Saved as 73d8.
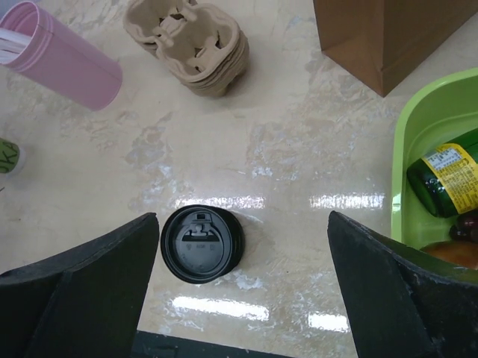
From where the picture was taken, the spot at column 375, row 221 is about thirty-four centimetres away.
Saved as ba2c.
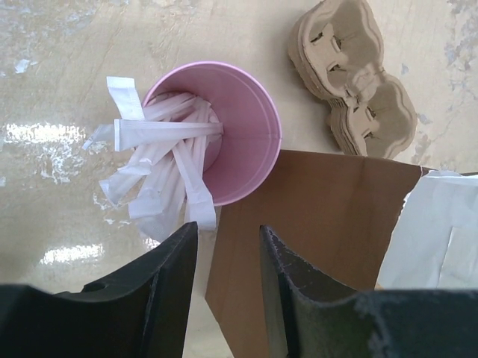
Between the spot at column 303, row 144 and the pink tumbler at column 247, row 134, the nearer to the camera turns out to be the pink tumbler at column 247, row 134.
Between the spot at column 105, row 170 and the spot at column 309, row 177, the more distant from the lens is the spot at column 105, row 170.
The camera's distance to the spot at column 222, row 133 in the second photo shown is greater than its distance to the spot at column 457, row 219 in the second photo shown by twelve centimetres.
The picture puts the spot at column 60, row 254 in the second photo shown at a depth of thirty-two centimetres.
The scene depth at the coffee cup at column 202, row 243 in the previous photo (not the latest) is thirty-six centimetres.
